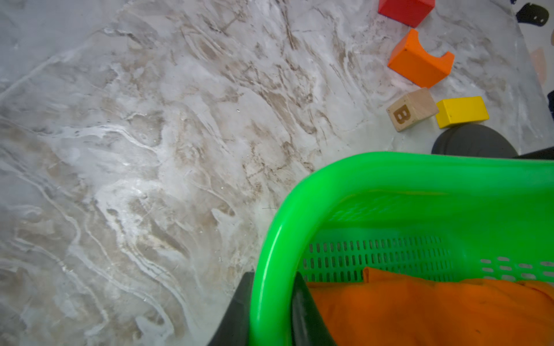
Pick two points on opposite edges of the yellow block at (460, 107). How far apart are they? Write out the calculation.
Physical size: about 2.9 cm
Edge pixels: (459, 98), (463, 122)
Size in the image = sqrt((463 - 459)^2 + (122 - 98)^2) = 24 px
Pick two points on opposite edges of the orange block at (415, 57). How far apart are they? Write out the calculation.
Physical size: about 6.4 cm
Edge pixels: (396, 45), (446, 76)
Size in the image = sqrt((446 - 396)^2 + (76 - 45)^2) = 59 px
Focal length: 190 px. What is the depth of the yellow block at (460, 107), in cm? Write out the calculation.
Depth = focal length * physical size / size in the image = 190 * 2.9 / 24 = 23.0 cm
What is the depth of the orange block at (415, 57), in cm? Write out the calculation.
Depth = focal length * physical size / size in the image = 190 * 6.4 / 59 = 20.6 cm
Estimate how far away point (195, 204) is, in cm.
17.6
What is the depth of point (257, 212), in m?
0.18
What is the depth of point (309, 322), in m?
0.06
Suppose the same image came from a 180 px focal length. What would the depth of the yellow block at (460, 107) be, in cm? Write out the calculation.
Depth = focal length * physical size / size in the image = 180 * 2.9 / 24 = 21.8 cm
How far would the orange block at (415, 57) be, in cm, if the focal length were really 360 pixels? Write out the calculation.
Depth = focal length * physical size / size in the image = 360 * 6.4 / 59 = 39.1 cm
